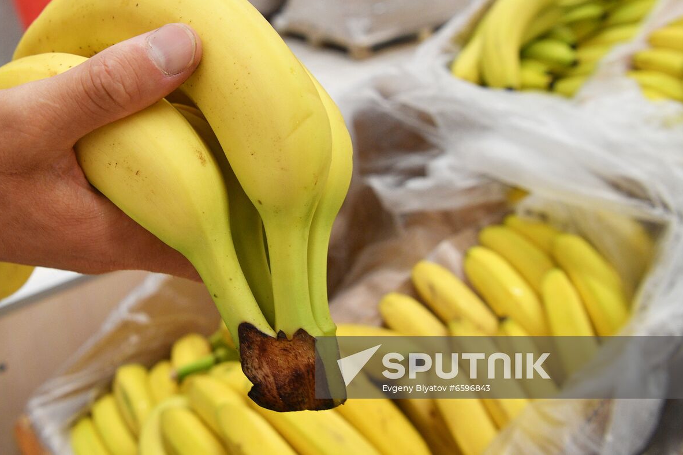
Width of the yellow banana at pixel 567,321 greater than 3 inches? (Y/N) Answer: N
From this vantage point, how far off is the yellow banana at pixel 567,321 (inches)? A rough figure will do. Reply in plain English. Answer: It's about 29 inches away.
